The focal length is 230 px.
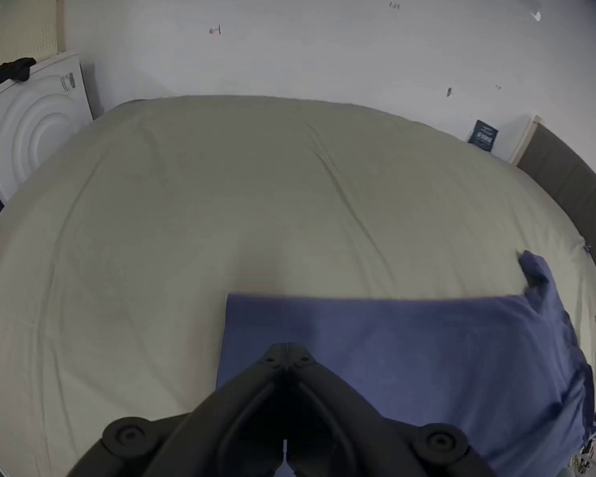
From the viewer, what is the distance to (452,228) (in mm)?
313

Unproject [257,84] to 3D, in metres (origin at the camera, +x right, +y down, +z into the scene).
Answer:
(-0.155, -0.613, 0.757)

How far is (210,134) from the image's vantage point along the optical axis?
0.425 m

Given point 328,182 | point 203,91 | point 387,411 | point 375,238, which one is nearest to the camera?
point 387,411

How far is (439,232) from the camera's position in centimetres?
30.1

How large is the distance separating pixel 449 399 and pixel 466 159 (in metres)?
0.720

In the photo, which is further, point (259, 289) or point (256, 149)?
point (256, 149)

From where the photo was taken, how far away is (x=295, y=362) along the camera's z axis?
0.084 m

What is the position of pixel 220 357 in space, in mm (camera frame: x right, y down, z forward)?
(-64, 97, 162)

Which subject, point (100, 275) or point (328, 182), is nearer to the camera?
point (100, 275)

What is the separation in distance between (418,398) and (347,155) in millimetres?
403

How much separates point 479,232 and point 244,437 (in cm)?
44.1

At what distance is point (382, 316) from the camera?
0.667 ft

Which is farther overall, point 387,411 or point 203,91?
point 203,91

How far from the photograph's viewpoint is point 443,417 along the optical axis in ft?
0.447

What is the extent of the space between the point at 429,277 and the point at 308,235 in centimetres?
15.7

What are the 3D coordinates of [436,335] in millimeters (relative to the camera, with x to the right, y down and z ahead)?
(145, 98, 193)

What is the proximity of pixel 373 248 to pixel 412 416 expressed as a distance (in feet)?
0.615

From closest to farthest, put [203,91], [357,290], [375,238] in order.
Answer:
[357,290]
[375,238]
[203,91]

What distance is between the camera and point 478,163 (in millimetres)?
589

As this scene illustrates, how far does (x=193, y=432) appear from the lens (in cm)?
4.1

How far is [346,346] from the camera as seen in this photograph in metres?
0.180

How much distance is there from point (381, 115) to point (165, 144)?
2.287 feet
